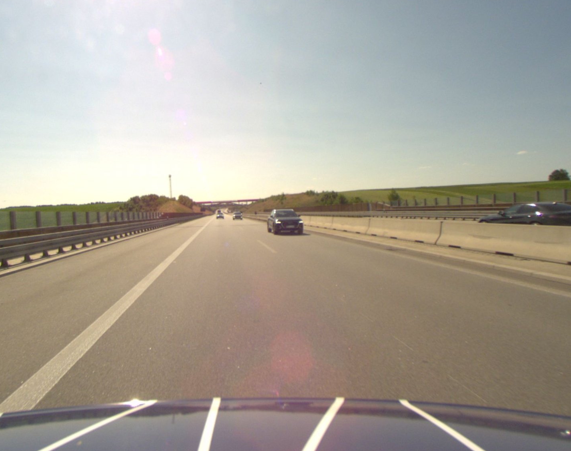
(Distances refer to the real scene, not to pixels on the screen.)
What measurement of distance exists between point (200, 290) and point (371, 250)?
9.45m

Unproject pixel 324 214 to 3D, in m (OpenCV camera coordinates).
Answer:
(6.78, -2.27, 76.13)

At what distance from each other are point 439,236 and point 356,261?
3238mm

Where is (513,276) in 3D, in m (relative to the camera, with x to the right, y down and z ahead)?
(4.93, 1.12, 9.32)

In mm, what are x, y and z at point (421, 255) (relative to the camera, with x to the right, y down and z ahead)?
(4281, 969, 13134)

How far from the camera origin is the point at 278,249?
53.6ft

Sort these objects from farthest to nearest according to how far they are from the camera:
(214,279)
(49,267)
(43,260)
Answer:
(43,260), (49,267), (214,279)

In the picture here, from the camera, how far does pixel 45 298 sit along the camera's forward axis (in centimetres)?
673

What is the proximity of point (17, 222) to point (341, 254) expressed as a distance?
1235cm

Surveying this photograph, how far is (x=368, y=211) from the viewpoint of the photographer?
58388mm

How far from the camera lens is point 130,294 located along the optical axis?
7144 millimetres

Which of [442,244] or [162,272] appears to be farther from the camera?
[442,244]

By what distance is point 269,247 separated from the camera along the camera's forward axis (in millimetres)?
17023

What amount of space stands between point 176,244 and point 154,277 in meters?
9.55

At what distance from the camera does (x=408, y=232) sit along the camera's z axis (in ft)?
52.0

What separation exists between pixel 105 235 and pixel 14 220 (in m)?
6.46

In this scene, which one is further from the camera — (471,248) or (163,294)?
(471,248)

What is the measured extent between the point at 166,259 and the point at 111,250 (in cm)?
523

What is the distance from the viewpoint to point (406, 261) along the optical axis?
42.1ft

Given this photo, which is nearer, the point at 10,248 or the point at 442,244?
the point at 10,248

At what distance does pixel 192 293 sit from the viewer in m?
7.28

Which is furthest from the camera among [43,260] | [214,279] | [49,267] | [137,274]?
[43,260]

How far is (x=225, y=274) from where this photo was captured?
952cm
